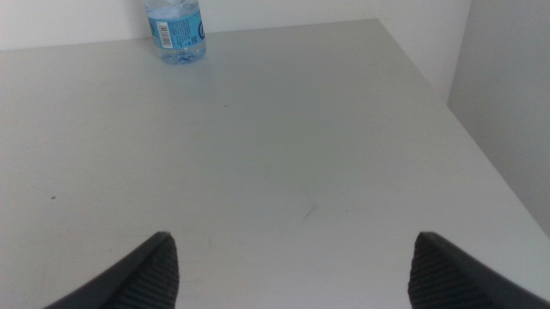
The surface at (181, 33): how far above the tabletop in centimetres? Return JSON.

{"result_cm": 4.0}

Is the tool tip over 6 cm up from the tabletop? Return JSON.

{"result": true}

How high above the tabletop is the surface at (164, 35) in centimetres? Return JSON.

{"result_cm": 4.0}

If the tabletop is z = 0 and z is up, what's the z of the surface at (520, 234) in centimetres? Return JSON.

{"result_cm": 0.0}

